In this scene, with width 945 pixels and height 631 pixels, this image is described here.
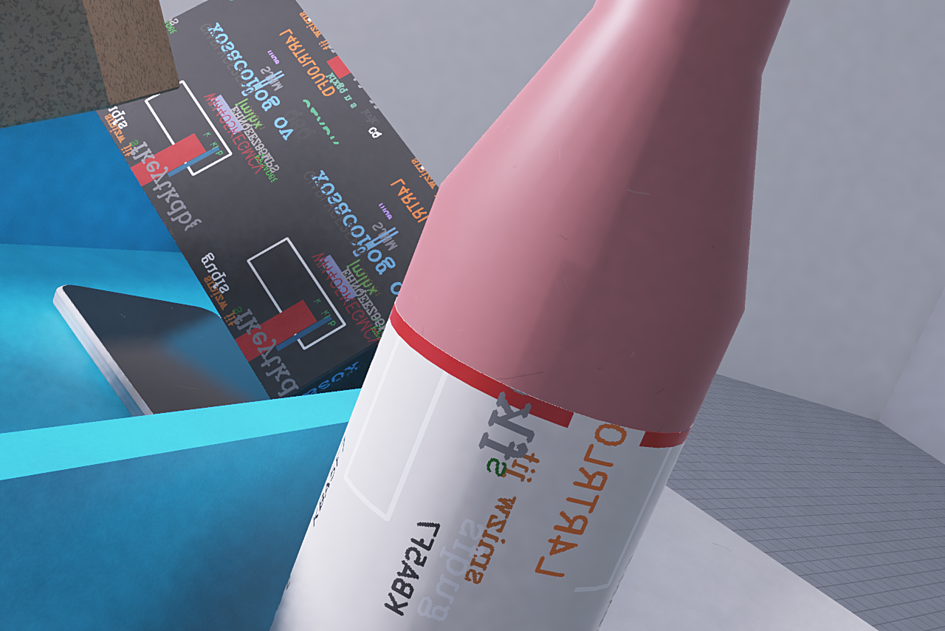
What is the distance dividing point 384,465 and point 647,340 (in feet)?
0.166

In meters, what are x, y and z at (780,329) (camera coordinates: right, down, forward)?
(1.232, 0.055, 4.510)

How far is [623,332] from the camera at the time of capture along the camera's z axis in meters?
0.181

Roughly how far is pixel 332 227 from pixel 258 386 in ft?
0.264

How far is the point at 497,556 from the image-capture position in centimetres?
19.0

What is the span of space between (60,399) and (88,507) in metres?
0.204

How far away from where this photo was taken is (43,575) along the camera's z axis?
7.65 inches

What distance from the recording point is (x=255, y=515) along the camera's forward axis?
24.3cm

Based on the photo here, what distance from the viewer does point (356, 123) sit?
1.394 feet

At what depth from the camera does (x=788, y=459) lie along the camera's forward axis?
3.570 m

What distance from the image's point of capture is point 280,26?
449mm

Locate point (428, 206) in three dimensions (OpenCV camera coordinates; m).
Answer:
(-0.016, -0.039, 0.406)

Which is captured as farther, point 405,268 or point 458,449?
point 405,268

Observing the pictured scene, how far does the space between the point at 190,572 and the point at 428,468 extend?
2.79 inches

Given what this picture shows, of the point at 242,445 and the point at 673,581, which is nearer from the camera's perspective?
the point at 242,445

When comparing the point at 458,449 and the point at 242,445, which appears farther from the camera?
the point at 242,445

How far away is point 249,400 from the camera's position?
42.8 centimetres

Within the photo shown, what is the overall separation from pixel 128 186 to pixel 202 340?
137 mm

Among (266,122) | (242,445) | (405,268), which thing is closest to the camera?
(242,445)

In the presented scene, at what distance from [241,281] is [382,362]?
20.6 centimetres

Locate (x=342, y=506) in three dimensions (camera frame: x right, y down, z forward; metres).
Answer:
(-0.024, 0.034, 0.204)

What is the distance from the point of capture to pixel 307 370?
38.0 centimetres

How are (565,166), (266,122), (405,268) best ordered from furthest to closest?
(266,122)
(405,268)
(565,166)
